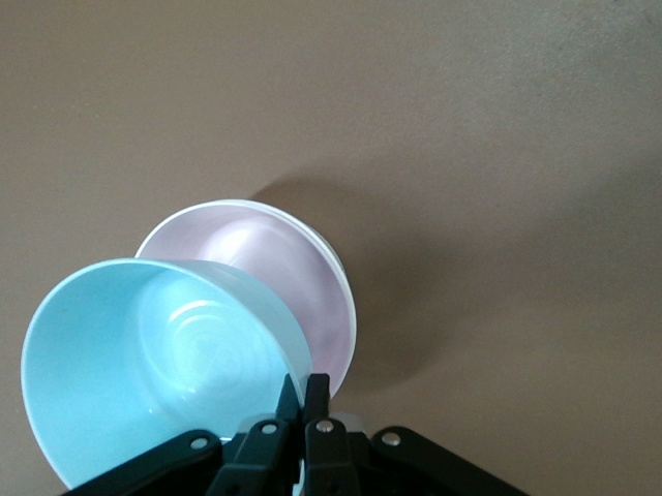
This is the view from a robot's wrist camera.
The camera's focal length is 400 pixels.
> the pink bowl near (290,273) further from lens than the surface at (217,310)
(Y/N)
Y
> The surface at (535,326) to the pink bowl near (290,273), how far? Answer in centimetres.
About 13.6cm
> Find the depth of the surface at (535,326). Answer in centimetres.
About 21.4cm
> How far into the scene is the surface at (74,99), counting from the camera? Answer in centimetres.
About 24.7cm
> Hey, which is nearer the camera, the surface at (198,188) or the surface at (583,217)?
The surface at (583,217)
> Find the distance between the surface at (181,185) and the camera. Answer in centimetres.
About 24.3cm
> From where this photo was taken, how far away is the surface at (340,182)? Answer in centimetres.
About 22.3cm
